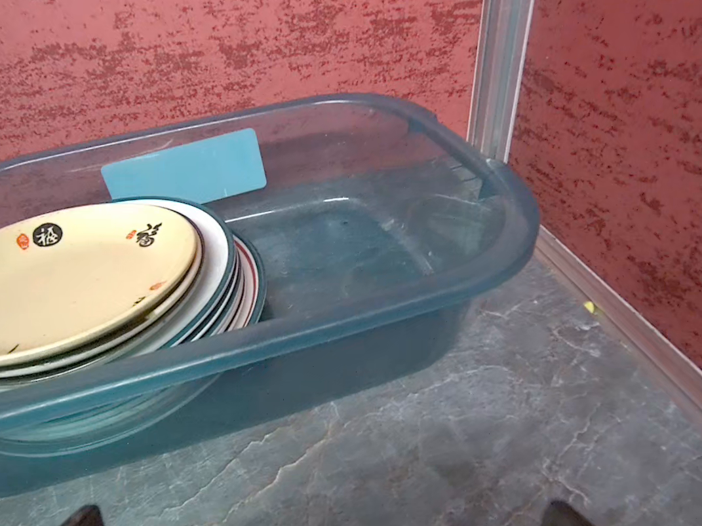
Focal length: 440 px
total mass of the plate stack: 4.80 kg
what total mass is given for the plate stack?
4.80 kg
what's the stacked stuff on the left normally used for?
Plates are normally used for serving and eating food.
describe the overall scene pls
A translucent blue-green plastic tub sits on a grey marble-look surface with a stack of plates at its left side. Behind it and to the right are red mottled walls with a pale metallic strip at the corner. The right part of the tub looks empty.
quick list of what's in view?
A stack of plates, a translucent plastic tub with a light blue label, a grey marble-look surface, red walls with metallic trim, and a small yellow bit.
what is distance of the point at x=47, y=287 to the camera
~0.247 m
